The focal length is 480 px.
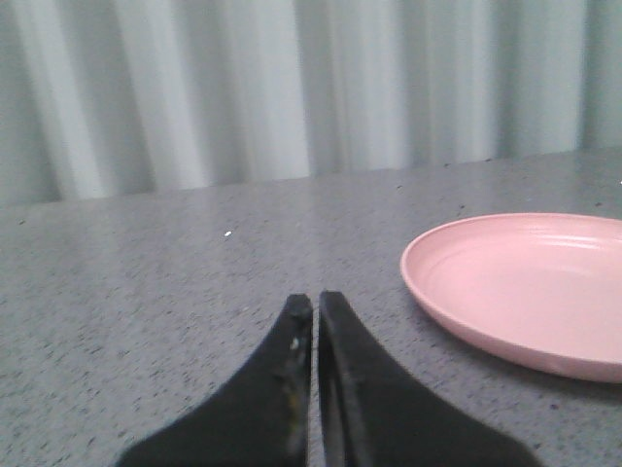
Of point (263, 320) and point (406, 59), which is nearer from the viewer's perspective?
point (263, 320)

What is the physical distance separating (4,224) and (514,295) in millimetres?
592

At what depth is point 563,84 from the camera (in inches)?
27.82

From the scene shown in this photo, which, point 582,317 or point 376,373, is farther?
point 582,317

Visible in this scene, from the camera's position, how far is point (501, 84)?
0.702 metres

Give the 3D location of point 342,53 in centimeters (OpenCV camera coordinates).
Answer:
(4.4, -22.6, 68.0)

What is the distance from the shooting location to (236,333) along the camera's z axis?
319 mm

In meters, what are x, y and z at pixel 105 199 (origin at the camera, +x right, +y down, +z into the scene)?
(-0.290, -0.020, 0.677)

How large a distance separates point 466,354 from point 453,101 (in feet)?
1.701

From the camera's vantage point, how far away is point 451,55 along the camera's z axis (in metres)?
0.694

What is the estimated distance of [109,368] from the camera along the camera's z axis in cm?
29.5

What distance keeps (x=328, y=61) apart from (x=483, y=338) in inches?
20.47

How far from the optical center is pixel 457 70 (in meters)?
0.701

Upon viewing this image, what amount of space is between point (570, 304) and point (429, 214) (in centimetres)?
20.8

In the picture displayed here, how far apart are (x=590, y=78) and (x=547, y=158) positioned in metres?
0.133

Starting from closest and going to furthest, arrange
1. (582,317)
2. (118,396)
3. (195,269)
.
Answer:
(118,396) < (582,317) < (195,269)

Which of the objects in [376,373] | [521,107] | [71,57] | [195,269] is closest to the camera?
[376,373]

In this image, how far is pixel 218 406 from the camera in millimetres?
65

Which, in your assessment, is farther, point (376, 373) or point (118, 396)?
point (118, 396)

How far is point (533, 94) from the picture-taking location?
714mm

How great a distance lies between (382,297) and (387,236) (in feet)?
0.392

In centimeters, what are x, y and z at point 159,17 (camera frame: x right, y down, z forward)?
(-20.3, -26.3, 64.6)

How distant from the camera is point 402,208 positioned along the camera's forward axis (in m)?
0.536
